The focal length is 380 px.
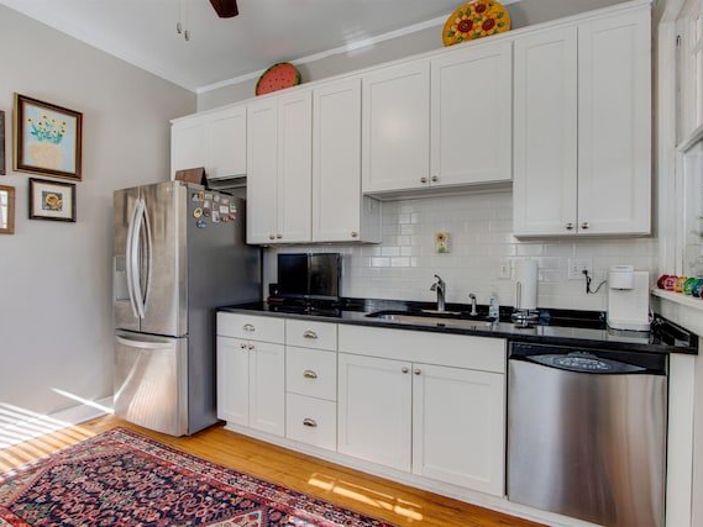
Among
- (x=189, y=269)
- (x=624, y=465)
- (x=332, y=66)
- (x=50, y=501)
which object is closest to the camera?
(x=624, y=465)

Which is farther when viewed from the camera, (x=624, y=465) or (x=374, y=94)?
(x=374, y=94)

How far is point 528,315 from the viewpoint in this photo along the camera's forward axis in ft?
7.40

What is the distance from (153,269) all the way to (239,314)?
0.68 metres

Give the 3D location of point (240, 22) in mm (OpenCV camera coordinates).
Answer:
(-821, -1786, 2848)

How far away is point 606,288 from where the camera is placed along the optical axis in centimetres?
218

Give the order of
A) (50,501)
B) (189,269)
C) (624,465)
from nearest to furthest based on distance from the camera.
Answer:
(624,465), (50,501), (189,269)

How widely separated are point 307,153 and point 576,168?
1.74 meters

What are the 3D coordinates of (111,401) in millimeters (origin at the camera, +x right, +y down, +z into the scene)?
(-1989, 1149, 3226)

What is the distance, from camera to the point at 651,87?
76.4 inches

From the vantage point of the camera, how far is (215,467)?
7.69ft

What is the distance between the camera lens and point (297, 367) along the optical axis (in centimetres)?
247

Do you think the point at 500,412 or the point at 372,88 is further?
the point at 372,88

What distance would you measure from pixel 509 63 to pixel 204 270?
7.83ft

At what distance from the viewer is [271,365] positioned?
258 cm

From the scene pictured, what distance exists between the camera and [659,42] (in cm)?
196

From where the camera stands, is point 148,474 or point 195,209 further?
point 195,209

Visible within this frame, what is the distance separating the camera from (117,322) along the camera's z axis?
2998mm

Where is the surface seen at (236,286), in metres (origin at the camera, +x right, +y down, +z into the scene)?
(-0.91, 0.19, 3.07)

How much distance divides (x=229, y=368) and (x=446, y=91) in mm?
2378

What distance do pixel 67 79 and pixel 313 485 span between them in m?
3.41

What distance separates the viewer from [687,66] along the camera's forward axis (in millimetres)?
1803

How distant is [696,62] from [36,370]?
4.33 meters
